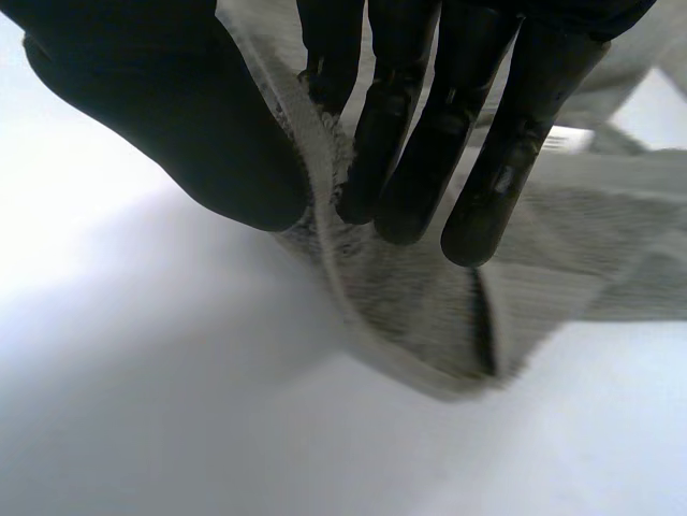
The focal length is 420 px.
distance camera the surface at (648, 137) Around 0.44 m.
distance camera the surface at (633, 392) Around 0.30 m.
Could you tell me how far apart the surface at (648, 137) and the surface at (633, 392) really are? Around 0.29 m.
